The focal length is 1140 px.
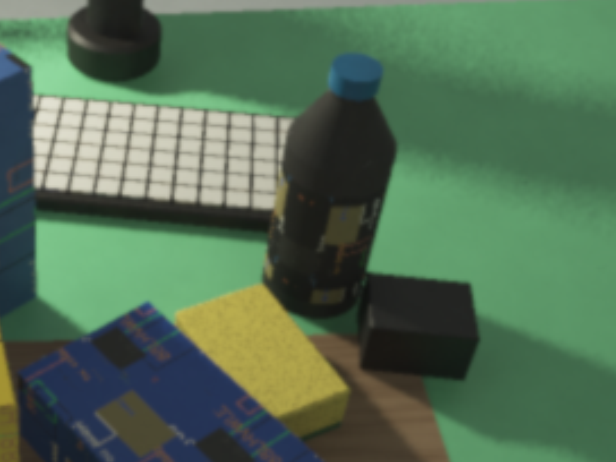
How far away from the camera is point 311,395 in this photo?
680 millimetres

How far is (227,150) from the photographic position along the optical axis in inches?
34.59

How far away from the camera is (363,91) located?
0.680m

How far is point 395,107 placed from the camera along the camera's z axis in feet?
3.199

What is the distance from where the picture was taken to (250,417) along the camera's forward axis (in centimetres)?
63.0

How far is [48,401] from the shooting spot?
0.615m

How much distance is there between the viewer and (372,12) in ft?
3.558

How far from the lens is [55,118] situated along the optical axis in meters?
0.874
